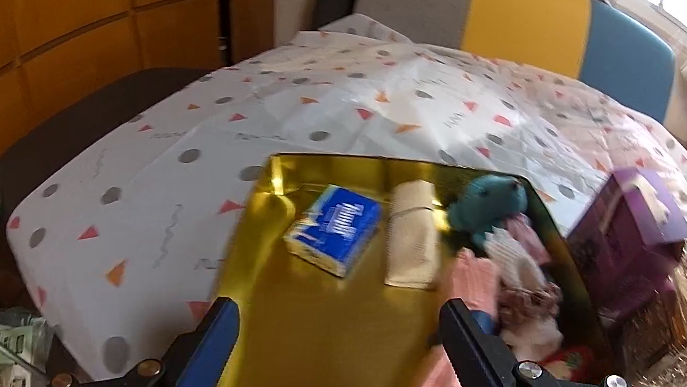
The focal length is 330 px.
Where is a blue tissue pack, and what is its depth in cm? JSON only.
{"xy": [333, 230], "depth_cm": 26.7}
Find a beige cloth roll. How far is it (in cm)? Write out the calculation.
Location: (413, 240)
Edges: (388, 232), (438, 235)
Apparent size = sqrt((438 - 388)^2 + (235 - 232)^2) = 50 px
Actual size ≈ 4.3 cm
Depth = focal length * actual size / apparent size = 330 * 4.3 / 50 = 28.4 cm
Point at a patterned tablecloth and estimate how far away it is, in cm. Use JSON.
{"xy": [394, 107], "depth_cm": 50.0}
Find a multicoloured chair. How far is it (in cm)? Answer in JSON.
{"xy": [517, 5], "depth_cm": 72.8}
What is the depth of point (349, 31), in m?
0.96
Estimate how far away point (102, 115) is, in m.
0.51
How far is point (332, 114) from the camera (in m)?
0.48
